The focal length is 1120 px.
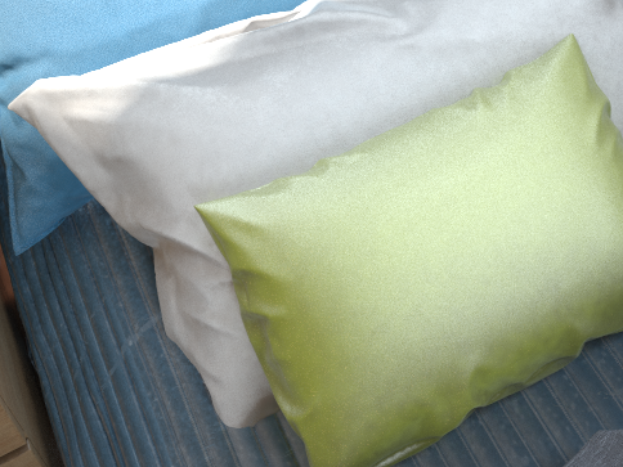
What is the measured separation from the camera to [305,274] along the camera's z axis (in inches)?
46.3

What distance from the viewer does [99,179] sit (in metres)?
1.35

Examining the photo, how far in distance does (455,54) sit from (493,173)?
0.54 feet

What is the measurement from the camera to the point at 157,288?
53.6 inches

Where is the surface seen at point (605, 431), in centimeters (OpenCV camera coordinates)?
(28, 19, 114)

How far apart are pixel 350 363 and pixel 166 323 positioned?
0.91 ft

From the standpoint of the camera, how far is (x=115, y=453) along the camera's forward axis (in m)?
1.35

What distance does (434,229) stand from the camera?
1.16 metres

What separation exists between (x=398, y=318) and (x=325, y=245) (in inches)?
4.0

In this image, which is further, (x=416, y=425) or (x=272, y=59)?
(x=272, y=59)

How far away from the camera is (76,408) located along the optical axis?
141 centimetres

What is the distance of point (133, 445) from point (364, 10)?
529mm

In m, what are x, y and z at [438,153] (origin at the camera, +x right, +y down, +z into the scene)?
(0.13, -0.08, 1.19)

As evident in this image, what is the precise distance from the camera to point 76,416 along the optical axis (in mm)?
1403

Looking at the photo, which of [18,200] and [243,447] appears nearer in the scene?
[243,447]

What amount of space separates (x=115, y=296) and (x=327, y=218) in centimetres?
34

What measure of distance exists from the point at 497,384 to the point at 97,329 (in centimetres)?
48

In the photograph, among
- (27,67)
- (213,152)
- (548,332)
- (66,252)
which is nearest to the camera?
(548,332)

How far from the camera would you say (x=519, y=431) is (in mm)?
1236

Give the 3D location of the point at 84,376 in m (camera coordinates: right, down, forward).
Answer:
(-0.26, 0.15, 1.41)

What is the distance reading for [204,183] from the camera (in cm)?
126

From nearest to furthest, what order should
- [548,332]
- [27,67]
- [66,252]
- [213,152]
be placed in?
1. [548,332]
2. [213,152]
3. [27,67]
4. [66,252]

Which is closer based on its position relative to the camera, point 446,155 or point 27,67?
point 446,155
